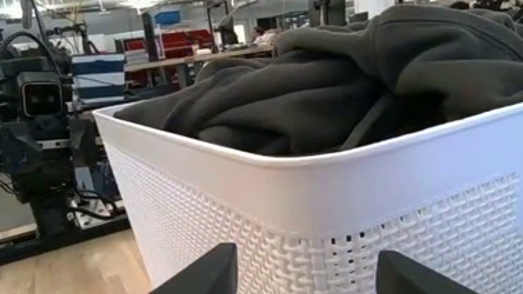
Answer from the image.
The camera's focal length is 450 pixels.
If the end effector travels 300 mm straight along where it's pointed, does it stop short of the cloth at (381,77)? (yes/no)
no
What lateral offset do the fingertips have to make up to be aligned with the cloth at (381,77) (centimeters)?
right 5.9
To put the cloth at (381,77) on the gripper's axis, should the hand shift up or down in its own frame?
up
